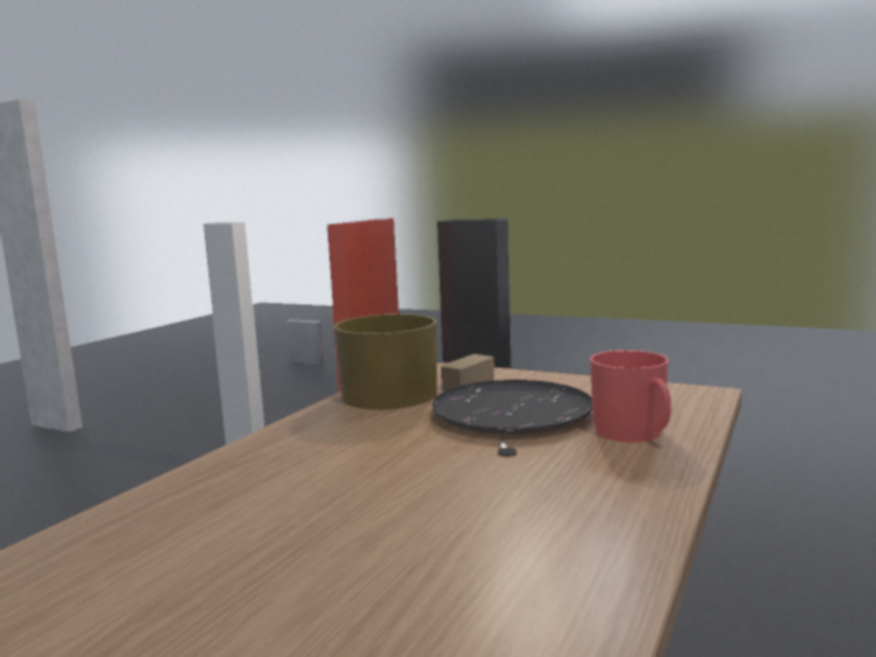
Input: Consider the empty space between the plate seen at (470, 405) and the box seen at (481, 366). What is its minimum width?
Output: 1 centimetre
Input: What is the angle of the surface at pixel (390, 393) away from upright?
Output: 3 deg
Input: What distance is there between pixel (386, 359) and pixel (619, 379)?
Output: 35 centimetres
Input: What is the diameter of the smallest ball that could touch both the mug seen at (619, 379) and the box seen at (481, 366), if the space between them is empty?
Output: 25 centimetres
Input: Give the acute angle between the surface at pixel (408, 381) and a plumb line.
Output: 2 deg
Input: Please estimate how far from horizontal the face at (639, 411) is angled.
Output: 86 deg
